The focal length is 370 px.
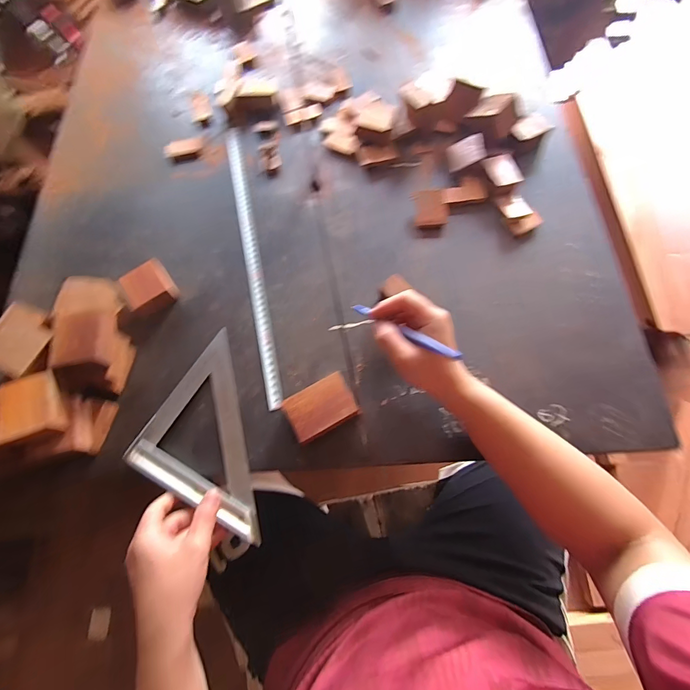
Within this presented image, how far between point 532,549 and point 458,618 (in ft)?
0.686

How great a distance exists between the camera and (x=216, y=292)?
539 mm

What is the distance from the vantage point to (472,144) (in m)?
0.578

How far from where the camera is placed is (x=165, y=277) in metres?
0.532

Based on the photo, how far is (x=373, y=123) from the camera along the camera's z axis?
1.967 feet

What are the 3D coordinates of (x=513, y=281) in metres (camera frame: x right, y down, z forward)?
(0.241, -0.090, 0.534)

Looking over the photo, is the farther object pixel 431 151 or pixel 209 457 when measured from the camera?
pixel 431 151

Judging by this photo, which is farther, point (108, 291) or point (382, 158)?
point (382, 158)

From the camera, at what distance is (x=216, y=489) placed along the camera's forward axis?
42.6 cm

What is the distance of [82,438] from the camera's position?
432 mm

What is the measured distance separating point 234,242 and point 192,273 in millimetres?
79

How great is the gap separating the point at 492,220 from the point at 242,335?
39.7 centimetres

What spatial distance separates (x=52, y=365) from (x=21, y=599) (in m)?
1.441

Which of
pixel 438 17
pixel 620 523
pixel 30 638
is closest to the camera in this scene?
pixel 620 523

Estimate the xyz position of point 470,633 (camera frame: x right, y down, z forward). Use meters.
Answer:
(0.125, 0.289, 0.375)

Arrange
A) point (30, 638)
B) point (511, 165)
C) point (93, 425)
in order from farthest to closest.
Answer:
1. point (30, 638)
2. point (511, 165)
3. point (93, 425)

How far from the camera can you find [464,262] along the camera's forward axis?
1.807 feet

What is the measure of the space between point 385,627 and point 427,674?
87 millimetres

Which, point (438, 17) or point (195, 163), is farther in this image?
point (438, 17)

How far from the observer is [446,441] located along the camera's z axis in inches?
17.74

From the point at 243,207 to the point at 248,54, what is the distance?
370 mm

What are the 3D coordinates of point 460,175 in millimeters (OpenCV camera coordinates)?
(179, -262, 579)

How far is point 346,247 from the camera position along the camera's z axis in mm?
550
